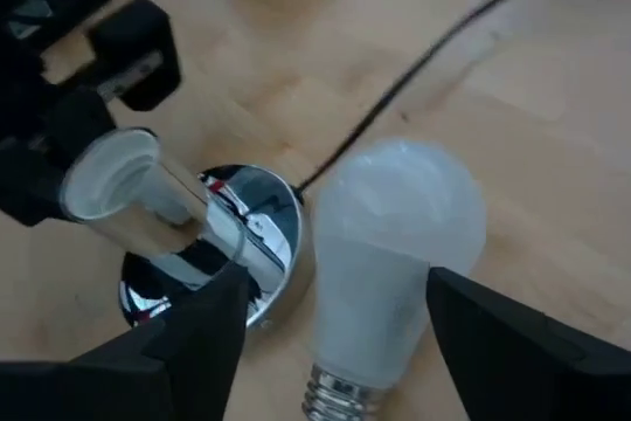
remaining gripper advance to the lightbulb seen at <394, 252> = 2.1 centimeters.
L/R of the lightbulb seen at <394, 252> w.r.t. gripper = Right.
